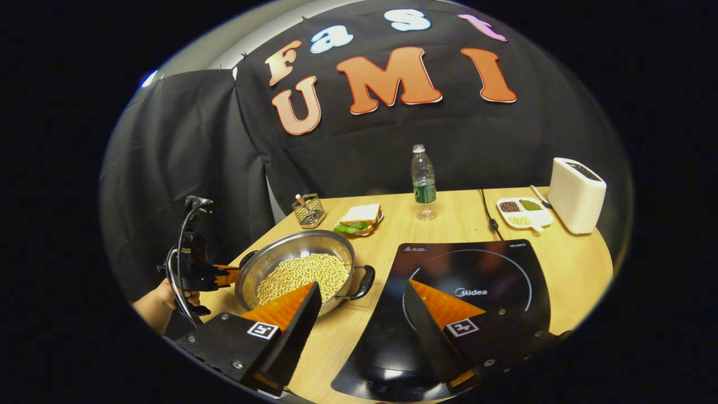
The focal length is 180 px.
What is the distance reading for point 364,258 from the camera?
403mm

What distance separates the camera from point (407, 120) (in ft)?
1.942

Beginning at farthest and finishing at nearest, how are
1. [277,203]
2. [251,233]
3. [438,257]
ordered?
[277,203], [251,233], [438,257]

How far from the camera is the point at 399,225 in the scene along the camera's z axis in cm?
49.7

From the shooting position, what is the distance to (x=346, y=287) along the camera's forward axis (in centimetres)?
26.1

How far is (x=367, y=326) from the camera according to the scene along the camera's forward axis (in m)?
0.205

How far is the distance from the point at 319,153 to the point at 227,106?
57.8 cm

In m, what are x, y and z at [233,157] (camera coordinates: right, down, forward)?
(-0.617, -0.266, 0.684)

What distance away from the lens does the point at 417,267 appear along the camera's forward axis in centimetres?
27.9

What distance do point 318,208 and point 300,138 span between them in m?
0.407

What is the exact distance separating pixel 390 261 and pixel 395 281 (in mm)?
109

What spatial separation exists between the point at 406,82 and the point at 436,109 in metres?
0.159

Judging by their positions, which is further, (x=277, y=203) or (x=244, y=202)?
(x=277, y=203)

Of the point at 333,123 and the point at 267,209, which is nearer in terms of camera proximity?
the point at 333,123

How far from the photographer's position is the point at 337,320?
25.6 centimetres

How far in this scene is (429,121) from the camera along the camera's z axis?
560 millimetres

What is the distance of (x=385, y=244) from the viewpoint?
1.420 feet

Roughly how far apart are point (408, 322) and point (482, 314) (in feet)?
0.551

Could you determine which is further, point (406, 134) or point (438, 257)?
point (406, 134)

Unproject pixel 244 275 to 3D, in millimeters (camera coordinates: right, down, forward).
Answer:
(-257, 176, 310)

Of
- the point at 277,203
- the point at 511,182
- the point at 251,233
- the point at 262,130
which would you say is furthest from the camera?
the point at 277,203

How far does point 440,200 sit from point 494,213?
202mm

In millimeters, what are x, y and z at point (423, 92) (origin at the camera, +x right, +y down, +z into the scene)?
(228, -464, 497)
